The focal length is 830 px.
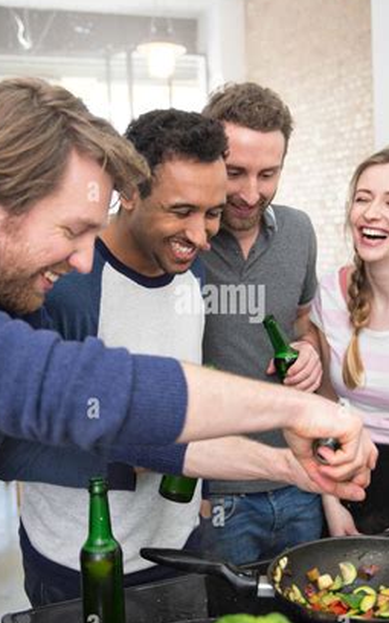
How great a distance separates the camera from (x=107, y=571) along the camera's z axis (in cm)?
111

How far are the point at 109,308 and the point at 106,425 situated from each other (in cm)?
65

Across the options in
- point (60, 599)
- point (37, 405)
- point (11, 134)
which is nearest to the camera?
point (37, 405)

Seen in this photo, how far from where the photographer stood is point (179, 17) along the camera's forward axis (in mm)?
7867

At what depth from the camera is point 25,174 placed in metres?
1.13

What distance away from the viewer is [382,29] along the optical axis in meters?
3.25

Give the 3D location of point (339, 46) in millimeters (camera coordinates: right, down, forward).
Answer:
(1096, -2002, 6342)

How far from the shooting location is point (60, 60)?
754 cm

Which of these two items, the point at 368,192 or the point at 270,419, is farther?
the point at 368,192

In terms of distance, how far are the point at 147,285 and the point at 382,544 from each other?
64 cm

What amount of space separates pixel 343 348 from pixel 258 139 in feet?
1.73

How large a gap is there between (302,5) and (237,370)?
217 inches

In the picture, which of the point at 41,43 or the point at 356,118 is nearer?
the point at 356,118

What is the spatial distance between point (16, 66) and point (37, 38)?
0.30 metres

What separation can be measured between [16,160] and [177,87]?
7085 mm

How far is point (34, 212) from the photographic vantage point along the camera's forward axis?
116cm

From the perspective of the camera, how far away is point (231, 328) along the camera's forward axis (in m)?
1.89

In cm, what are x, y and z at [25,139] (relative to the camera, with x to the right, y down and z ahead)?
(-23, -23, 113)

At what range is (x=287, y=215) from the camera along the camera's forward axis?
206cm

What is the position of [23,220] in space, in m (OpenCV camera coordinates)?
(-0.23, -0.13, 1.16)

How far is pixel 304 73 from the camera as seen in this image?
22.4 feet

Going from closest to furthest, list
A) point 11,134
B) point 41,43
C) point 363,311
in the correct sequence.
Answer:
point 11,134 → point 363,311 → point 41,43
